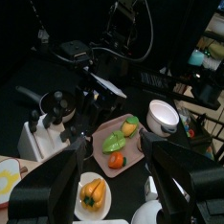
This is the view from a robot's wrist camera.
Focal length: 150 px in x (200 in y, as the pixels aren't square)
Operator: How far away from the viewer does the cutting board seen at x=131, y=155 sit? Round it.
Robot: Around 44 centimetres.
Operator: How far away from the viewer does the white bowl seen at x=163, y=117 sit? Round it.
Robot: Around 51 centimetres.
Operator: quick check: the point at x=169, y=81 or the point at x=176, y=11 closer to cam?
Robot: The point at x=176, y=11.
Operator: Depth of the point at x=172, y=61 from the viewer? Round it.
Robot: Around 77 centimetres.
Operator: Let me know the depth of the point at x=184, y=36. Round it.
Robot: Around 71 centimetres.
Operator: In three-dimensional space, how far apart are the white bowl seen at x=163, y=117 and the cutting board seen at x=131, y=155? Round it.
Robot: Around 16 centimetres.
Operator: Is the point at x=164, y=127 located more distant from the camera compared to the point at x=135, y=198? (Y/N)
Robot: Y.
